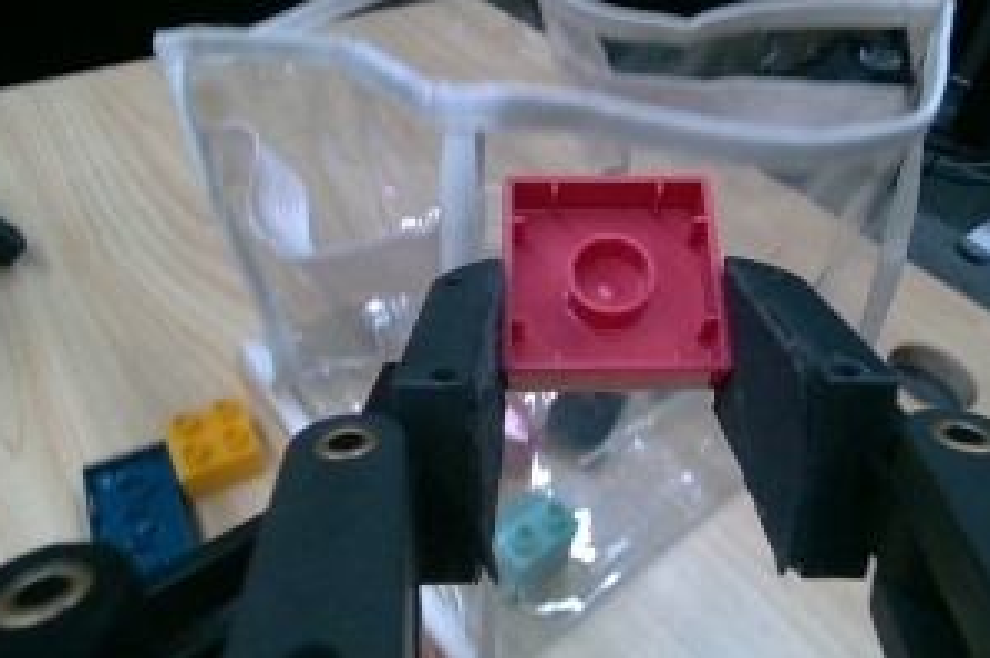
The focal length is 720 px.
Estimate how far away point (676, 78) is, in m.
0.302
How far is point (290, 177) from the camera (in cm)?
27.8
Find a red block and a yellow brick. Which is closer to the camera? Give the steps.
Red block: pixel (616, 307), depth: about 10.1 cm
Yellow brick: pixel (214, 446), depth: about 29.6 cm
Depths: 10.1 < 29.6
Answer: red block
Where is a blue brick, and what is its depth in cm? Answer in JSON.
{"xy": [137, 506], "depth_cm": 28.2}
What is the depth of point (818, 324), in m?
0.083
